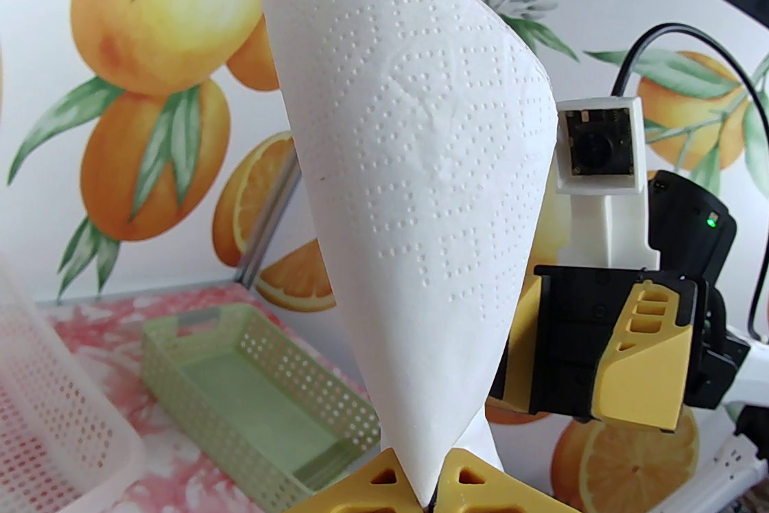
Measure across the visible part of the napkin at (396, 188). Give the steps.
Physical size ≈ 3.9 cm
Edge pixels: (311, 209), (552, 152)
Apparent size = √((552 − 311)² + (209 − 152)²) = 248 px
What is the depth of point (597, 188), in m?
0.190
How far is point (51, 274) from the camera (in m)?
0.472
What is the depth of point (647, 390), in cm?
12.1
